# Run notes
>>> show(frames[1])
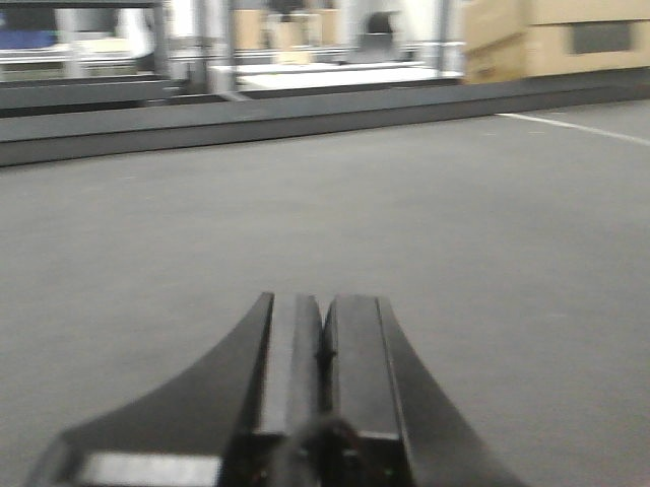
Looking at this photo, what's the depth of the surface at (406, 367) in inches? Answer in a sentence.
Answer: It's roughly 3.6in from the lens.
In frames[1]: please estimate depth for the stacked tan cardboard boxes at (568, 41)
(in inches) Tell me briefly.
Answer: About 50.7in from the camera.
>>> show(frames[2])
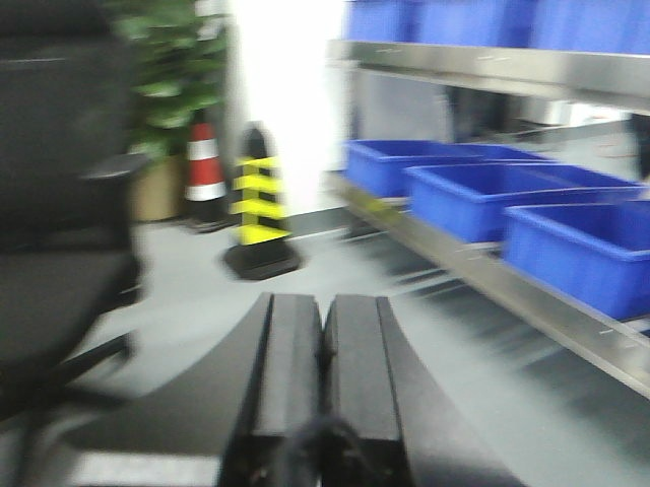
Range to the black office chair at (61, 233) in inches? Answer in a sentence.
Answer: It's about 48.8in away.
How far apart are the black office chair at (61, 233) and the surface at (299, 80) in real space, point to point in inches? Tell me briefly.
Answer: Straight line: 47.0in.
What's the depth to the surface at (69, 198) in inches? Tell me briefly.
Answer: Around 47.5in.
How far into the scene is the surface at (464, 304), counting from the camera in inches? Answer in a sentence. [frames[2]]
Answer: I'd estimate 71.2in.
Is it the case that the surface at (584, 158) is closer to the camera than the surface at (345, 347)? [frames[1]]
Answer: no
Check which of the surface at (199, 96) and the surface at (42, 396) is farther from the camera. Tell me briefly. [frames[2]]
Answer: The surface at (199, 96), I'd say.
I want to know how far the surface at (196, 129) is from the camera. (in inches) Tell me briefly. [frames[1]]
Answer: Somewhere near 39.4in.
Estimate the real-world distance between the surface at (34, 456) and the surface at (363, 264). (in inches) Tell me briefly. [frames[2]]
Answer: Roughly 52.5in.
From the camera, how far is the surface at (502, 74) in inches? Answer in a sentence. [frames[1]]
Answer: It's about 53.0in away.
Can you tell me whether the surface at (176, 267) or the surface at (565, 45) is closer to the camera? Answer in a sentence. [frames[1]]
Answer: The surface at (176, 267) sits closer.
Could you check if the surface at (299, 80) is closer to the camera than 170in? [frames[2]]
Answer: yes
